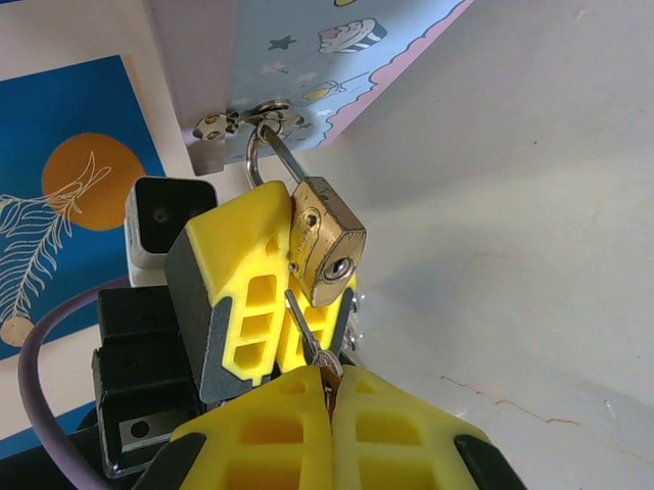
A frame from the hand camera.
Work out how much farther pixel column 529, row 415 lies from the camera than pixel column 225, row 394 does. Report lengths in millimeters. 27 millimeters.
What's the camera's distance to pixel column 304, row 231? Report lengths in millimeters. 116 millimeters.
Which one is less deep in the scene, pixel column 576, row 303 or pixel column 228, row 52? Pixel column 228, row 52.
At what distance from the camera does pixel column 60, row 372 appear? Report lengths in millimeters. 681 millimeters.
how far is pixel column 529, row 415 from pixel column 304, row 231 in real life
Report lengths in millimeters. 121 millimeters.
